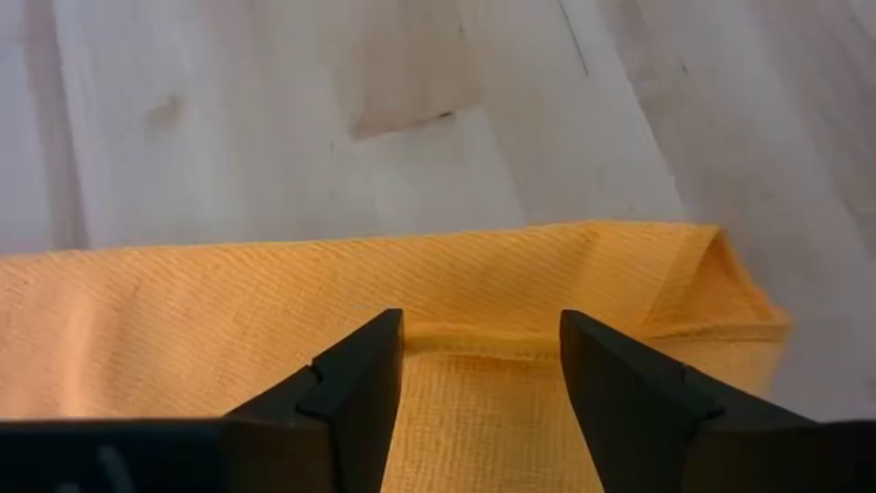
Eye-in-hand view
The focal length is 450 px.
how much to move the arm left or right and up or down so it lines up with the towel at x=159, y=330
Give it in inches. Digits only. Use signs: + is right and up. (-3.5, -0.3)
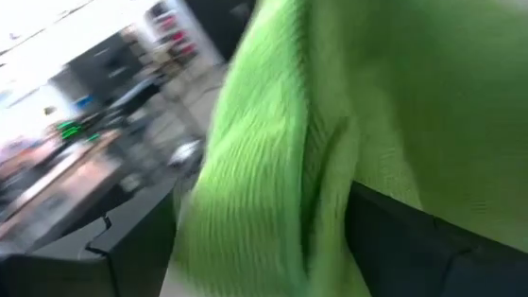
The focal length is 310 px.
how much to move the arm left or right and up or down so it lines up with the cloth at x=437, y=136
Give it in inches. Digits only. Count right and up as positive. (3.0, 0.5)
